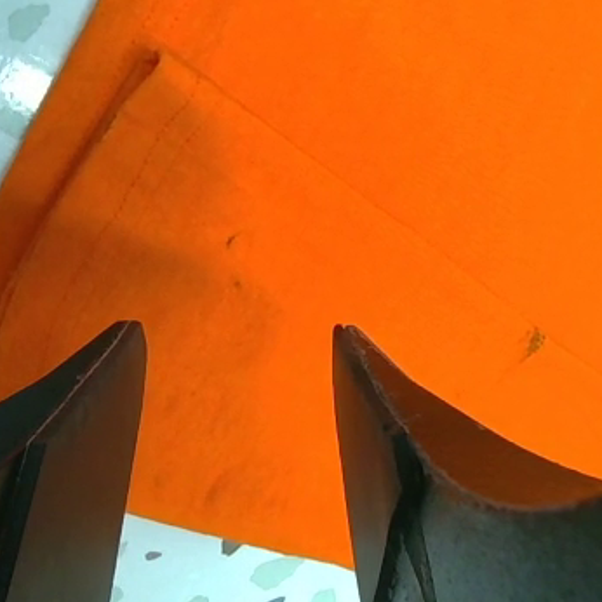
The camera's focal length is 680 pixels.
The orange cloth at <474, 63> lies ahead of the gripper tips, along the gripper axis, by 11.2cm.
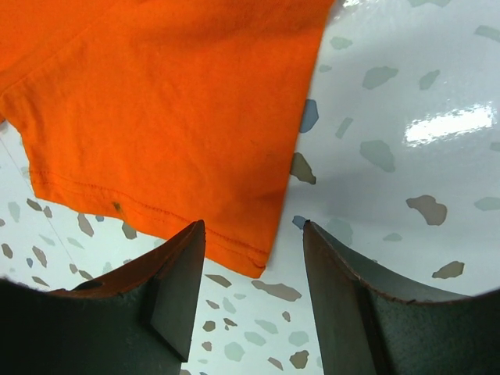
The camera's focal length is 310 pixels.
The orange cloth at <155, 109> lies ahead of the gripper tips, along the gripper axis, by 5.6cm.
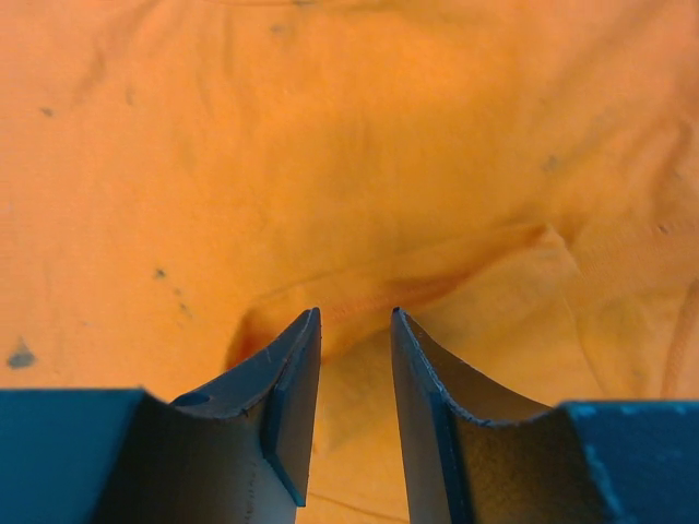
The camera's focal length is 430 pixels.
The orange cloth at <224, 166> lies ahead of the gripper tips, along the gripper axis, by 6.8cm.
